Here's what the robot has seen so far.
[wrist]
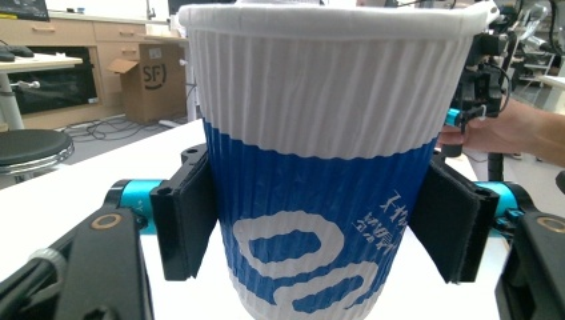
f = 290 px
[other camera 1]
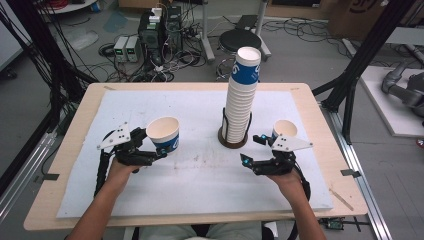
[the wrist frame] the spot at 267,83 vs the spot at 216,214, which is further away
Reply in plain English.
Of the spot at 267,83 and the spot at 216,214, the one farther from the camera is the spot at 216,214.

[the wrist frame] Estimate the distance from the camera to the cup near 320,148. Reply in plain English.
The cup near 320,148 lies at roughly 0.06 metres from the camera.

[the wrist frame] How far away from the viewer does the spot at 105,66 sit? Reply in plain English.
The spot at 105,66 lies at roughly 2.40 metres from the camera.

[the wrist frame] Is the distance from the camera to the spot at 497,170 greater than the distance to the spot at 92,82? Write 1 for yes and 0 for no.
0

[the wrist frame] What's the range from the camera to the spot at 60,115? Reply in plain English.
The scene depth at the spot at 60,115 is 2.20 metres.

